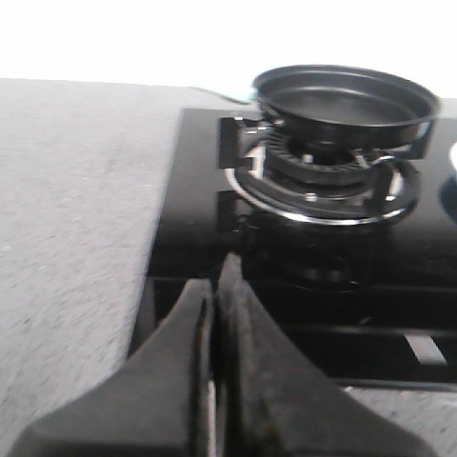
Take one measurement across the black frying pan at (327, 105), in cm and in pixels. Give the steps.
Real size ≈ 15.0 cm
Edge pixels: (261, 107), (439, 107)
Size in the image = 439 - 261 = 178 px
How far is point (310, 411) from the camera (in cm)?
6.4
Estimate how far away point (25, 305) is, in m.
0.311
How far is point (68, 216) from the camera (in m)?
0.400
